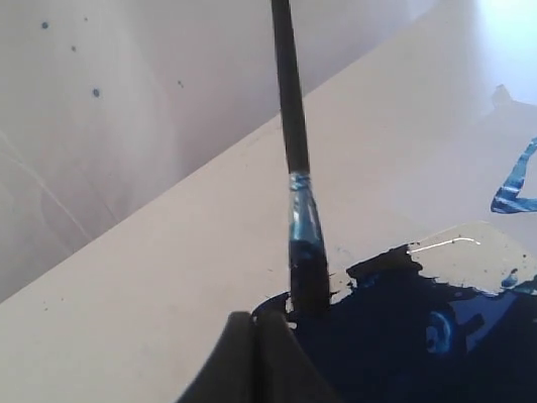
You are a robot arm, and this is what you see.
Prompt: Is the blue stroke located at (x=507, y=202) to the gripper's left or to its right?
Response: right

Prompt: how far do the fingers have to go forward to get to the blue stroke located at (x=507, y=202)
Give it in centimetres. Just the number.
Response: 34.8

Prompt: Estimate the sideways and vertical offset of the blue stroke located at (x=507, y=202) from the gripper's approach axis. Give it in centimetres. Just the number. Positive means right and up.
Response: 24.2, -8.2

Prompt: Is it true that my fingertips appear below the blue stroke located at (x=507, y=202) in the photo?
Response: yes

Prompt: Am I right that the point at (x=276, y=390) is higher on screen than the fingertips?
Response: no

